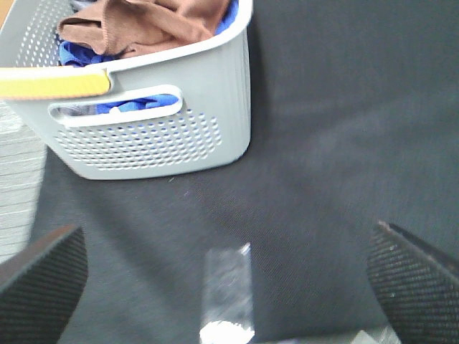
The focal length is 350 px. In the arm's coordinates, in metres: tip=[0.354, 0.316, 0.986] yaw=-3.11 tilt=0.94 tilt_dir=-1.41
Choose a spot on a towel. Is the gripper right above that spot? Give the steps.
Towel: pixel (144, 21)
Going straight down, the gripper lands at: (266, 332)
Offset right in the picture ~ -0.125 m
Offset up in the picture ~ 0.334 m
Picture right, in the arm's axes = (cos(yaw), sin(yaw)) = (cos(-3.11), sin(-3.11)) = (-1.000, -0.032)
Picture up, in the arm's axes = (-sin(yaw), cos(yaw)) = (0.032, -1.000)
Move = offset right * picture right + offset up * picture up = -0.125 * (-1.000, -0.032) + 0.334 * (0.032, -1.000) = (0.136, -0.330) m
Goal = tip + move = (0.354, 0.316) + (0.136, -0.330) = (0.490, -0.014) m
Distance to move = sqrt(0.136**2 + (-0.330)**2) = 0.357 m
Lined up (within 0.02 m)? 0.357 >= 0.02, so no
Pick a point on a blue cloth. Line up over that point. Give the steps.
Blue cloth: pixel (137, 104)
Going straight down, the gripper lands at: (266, 332)
Offset right in the picture ~ -0.133 m
Offset up in the picture ~ 0.233 m
Picture right, in the arm's axes = (cos(yaw), sin(yaw)) = (cos(-3.11), sin(-3.11)) = (-1.000, -0.032)
Picture up, in the arm's axes = (-sin(yaw), cos(yaw)) = (0.032, -1.000)
Move = offset right * picture right + offset up * picture up = -0.133 * (-1.000, -0.032) + 0.233 * (0.032, -1.000) = (0.140, -0.229) m
Goal = tip + move = (0.354, 0.316) + (0.140, -0.229) = (0.494, 0.087) m
Distance to move = sqrt(0.140**2 + (-0.229)**2) = 0.268 m
Lined up already (within 0.02 m)? 0.268 >= 0.02, so no
